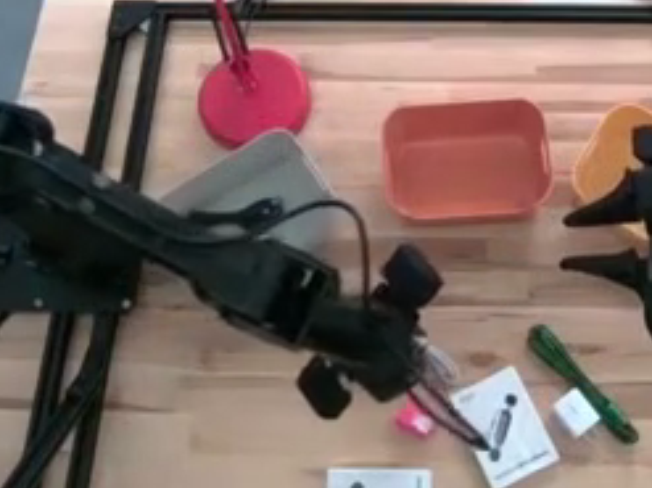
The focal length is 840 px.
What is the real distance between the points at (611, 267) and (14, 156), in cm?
50.2
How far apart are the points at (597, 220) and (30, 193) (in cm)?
46.9
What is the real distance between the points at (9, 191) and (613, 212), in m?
0.495
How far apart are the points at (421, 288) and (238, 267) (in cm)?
19.9
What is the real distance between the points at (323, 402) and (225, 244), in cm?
23.2
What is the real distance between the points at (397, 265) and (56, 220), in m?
0.342
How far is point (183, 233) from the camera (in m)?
0.687
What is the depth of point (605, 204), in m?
0.742
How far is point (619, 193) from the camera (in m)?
0.735
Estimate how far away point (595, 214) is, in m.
0.750
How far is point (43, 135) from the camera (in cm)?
66.4
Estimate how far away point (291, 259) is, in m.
0.720
